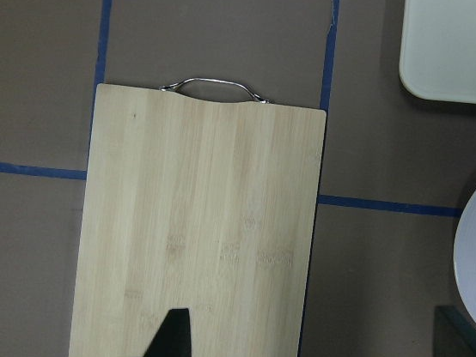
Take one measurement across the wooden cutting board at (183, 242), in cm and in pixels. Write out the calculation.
Real size ~ 24.0 cm
Edge pixels: (81, 231), (308, 257)
Size in the image = sqrt((308 - 81)**2 + (257 - 231)**2) = 228 px
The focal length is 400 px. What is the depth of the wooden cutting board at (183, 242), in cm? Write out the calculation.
Depth = focal length * real size / size in the image = 400 * 24.0 / 228 = 42.1 cm
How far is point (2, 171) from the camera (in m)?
0.42
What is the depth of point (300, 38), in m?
0.42
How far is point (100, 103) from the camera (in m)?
0.41
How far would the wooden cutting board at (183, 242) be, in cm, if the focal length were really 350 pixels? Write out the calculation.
Depth = focal length * real size / size in the image = 350 * 24.0 / 228 = 36.8 cm
